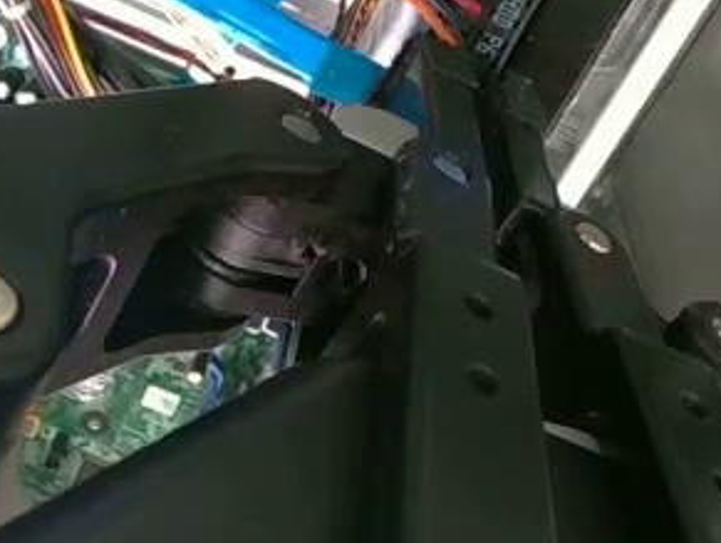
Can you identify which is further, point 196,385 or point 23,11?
point 196,385

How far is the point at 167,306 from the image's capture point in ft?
0.35

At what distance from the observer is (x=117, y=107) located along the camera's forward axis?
9.8cm

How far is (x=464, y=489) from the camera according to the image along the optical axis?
7.1 cm

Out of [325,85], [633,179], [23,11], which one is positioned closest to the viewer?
[325,85]

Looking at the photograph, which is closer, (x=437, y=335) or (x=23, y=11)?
(x=437, y=335)

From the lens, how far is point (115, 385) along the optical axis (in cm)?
39.3

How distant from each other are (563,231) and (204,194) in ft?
0.16

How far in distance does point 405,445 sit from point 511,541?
0.033 ft

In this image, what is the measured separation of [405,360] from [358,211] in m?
0.03

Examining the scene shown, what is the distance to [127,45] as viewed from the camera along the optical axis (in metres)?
0.28

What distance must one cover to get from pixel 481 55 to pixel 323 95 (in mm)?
27

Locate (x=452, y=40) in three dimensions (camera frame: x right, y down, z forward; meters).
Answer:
(0.015, -0.038, 0.157)

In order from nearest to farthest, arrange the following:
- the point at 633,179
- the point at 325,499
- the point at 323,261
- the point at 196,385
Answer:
1. the point at 325,499
2. the point at 323,261
3. the point at 633,179
4. the point at 196,385

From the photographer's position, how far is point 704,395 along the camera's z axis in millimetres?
96

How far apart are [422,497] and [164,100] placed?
0.05 m

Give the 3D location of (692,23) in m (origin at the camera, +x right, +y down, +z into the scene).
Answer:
(0.054, -0.040, 0.153)

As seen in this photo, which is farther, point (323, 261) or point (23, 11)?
point (23, 11)

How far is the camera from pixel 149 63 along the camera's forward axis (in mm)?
272

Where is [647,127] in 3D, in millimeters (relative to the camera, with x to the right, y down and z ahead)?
(94, -47, 315)

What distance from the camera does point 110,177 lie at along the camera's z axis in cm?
8.9

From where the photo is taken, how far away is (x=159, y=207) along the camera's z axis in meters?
0.09
